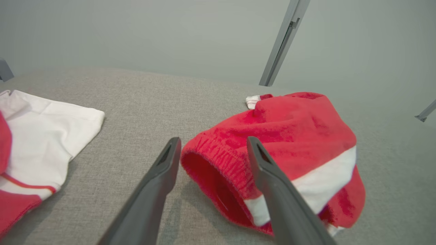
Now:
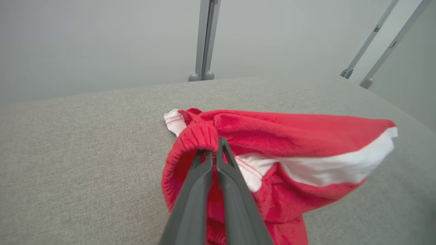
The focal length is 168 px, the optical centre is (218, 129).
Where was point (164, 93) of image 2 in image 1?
[242, 86]
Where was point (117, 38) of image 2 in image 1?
[207, 44]
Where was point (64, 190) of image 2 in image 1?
[178, 122]
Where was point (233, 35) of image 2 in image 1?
[302, 57]
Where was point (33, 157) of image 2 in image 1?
[157, 100]
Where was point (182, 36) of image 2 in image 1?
[257, 51]
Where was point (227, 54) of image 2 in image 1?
[292, 73]
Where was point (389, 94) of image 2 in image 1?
out of view
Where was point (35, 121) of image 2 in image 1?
[155, 82]
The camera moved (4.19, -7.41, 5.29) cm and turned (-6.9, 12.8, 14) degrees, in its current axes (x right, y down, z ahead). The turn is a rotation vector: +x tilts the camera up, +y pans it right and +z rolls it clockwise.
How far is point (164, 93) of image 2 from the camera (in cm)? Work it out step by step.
Same point in image 1: (242, 86)
Lens distortion: small
Corrected for the turn = (242, 86) rotated by (6.9, -12.8, -14) degrees = (191, 64)
Shift in y = 64 - 93 = -29 px
Pixels from centre = 64 - 129 = -65 px
Depth = (focal length · move down - pixels from centre · move ahead) / shift = (168 · (-7.41) - (-65) · 5.29) / (-29) = (-1244.88 - (-343.85)) / (-29) = -901.03 / (-29) = 31.1 cm
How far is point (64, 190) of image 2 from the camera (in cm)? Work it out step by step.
Same point in image 1: (178, 122)
Lens distortion: too large to triangulate
Depth by eye ≈ 15.3 cm
